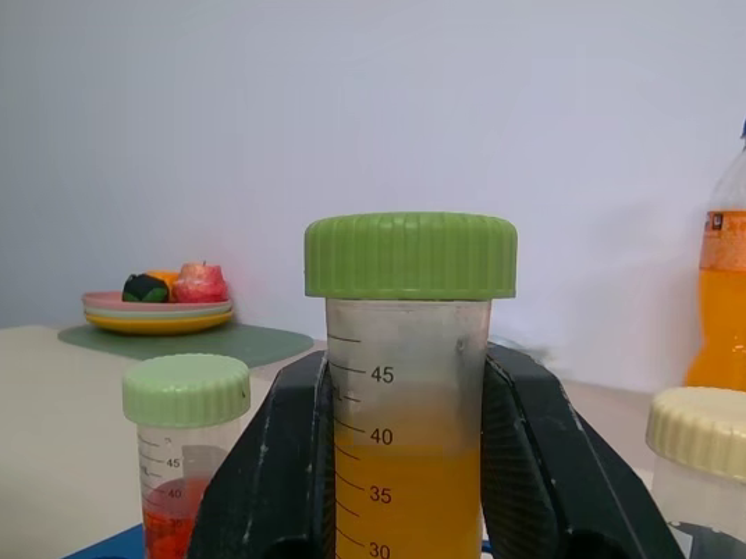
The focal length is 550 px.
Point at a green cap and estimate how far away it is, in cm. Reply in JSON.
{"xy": [373, 256], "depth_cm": 7.9}
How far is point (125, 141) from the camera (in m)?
0.842
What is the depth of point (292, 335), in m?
0.742
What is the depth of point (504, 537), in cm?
7.6
